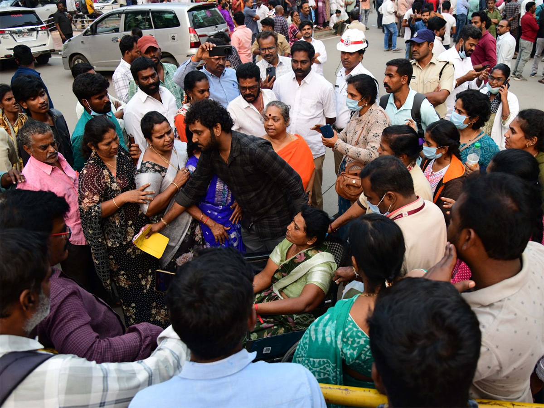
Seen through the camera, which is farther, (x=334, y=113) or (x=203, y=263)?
(x=334, y=113)

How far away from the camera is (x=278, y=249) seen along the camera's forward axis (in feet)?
9.90

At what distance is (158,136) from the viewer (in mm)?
3230

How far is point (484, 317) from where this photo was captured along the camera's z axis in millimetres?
1505

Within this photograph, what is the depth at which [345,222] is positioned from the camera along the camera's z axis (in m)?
3.23

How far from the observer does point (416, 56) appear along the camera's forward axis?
16.1 feet

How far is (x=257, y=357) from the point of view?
2523 millimetres

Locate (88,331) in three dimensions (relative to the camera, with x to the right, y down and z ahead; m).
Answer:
(-0.71, 0.49, 1.64)

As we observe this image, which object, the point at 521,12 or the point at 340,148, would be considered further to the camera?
the point at 521,12

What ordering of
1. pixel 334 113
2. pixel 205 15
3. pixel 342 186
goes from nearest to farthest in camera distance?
pixel 342 186
pixel 334 113
pixel 205 15

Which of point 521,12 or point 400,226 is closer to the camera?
point 400,226

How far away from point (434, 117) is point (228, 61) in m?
3.03

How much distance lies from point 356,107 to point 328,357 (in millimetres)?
2574

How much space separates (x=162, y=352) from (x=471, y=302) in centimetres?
114

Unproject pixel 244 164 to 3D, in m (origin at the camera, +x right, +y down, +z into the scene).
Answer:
(-0.20, -0.29, 3.12)

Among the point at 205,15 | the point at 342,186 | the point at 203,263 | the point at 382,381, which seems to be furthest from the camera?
the point at 205,15

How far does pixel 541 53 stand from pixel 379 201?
36.2 feet

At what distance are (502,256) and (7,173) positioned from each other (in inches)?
130

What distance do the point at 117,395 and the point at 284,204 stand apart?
2.17 m

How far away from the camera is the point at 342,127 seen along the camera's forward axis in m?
4.84

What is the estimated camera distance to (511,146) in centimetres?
328

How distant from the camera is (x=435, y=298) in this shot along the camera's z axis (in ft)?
3.90

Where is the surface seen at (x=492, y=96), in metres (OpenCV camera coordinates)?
(2.46, -1.20, 4.77)
